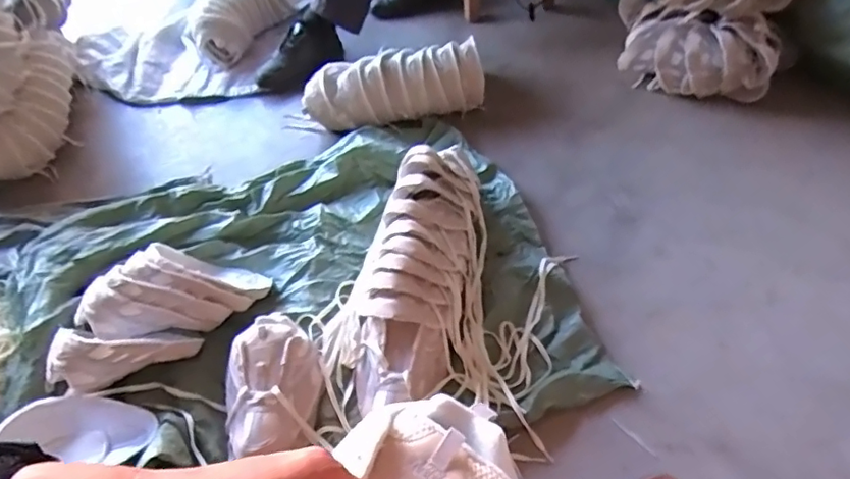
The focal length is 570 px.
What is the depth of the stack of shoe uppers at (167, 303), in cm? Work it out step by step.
Endpoints: (49, 385), (237, 268)
Physical size ≈ 37.7 cm
Size in the image = √((237 - 49)² + (385 - 268)²) = 221 px
Depth = focal length · physical size / size in the image = 570 · 37.7 / 221 = 97.2 cm
